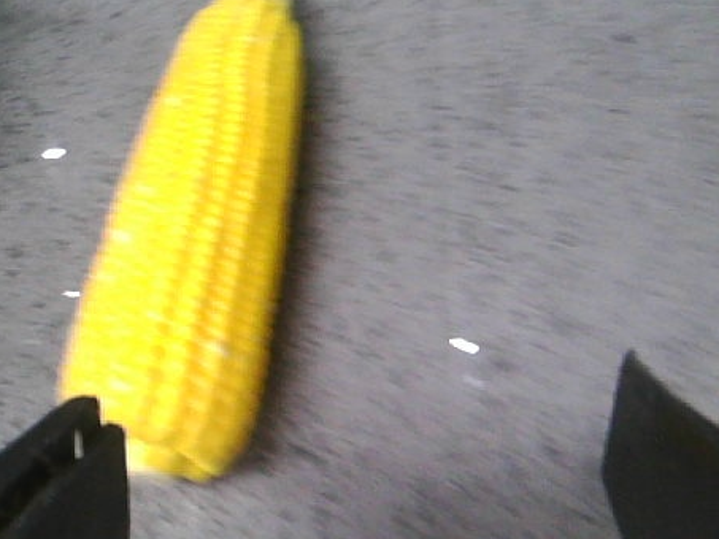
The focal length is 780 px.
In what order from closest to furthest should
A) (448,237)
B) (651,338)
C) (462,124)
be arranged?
(651,338) < (448,237) < (462,124)

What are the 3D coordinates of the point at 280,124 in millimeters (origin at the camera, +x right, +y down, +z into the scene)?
(-25, -47, 248)

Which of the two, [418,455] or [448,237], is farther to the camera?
[448,237]

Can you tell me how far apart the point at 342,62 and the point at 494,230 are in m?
0.094

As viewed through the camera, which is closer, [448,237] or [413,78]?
[448,237]

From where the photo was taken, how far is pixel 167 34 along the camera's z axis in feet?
1.038

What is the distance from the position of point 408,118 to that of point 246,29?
2.63 inches

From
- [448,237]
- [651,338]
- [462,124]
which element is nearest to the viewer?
[651,338]

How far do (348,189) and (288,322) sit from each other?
0.176 feet

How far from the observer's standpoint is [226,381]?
20.4cm

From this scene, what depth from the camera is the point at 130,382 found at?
7.71 inches

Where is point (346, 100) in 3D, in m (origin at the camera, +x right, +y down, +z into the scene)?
(-0.005, -0.064, 0.292)

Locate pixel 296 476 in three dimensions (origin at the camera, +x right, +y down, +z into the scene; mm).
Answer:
(-18, 59, 227)

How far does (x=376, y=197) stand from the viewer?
10.64 inches

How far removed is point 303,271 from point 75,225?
85mm

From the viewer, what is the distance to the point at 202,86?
0.242 m

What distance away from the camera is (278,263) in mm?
239

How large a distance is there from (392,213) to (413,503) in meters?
0.095

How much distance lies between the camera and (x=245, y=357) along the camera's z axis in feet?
0.694

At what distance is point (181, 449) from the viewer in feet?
0.657

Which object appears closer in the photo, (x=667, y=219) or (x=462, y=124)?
(x=667, y=219)

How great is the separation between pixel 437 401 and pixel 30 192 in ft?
0.540

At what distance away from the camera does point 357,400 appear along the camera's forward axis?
23.6 centimetres
